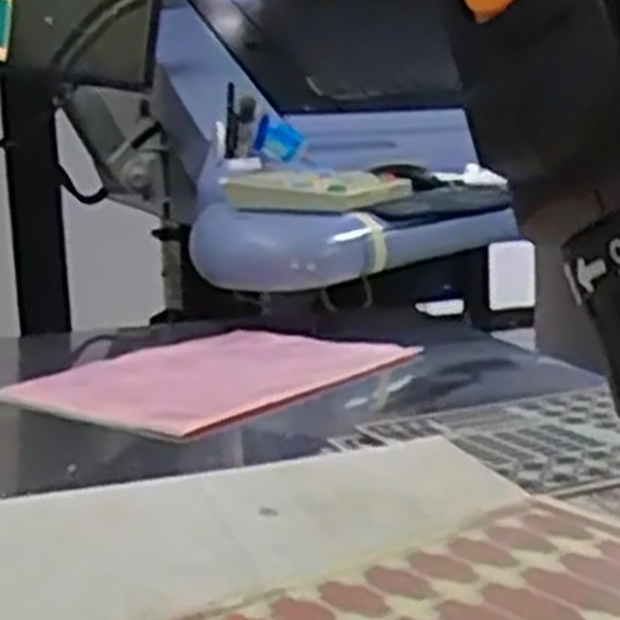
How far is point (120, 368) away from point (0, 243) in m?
1.45

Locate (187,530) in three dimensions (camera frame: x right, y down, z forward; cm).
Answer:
(-3.9, 7.0, 35.0)

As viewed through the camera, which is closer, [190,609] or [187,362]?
[190,609]

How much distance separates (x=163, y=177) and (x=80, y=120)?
0.23 meters

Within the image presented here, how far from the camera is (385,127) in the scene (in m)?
1.50

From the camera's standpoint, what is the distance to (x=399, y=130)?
4.921 ft

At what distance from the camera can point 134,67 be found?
1.58 metres

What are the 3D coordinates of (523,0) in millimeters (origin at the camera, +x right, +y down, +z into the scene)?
(27, -39, 136)

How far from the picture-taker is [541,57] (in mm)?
136

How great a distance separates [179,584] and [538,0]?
8.51 inches

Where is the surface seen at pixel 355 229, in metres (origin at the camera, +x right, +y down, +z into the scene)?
(0.048, -0.085, 1.151)

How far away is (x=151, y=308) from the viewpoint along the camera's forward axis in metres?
2.49

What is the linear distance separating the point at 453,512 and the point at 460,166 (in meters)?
1.16

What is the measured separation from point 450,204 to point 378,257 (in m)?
0.14

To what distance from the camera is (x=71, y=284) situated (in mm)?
2312

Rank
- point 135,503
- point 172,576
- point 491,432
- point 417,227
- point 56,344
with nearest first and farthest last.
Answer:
1. point 172,576
2. point 135,503
3. point 491,432
4. point 417,227
5. point 56,344

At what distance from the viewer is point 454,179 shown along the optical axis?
142.0cm

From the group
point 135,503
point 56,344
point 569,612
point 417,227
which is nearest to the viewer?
point 569,612

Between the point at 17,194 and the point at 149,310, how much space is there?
1.409 ft

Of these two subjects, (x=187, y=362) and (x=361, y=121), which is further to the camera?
(x=361, y=121)

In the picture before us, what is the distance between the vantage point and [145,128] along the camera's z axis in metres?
1.77

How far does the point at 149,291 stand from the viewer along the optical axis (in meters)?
2.50

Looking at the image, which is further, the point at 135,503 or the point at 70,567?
the point at 135,503
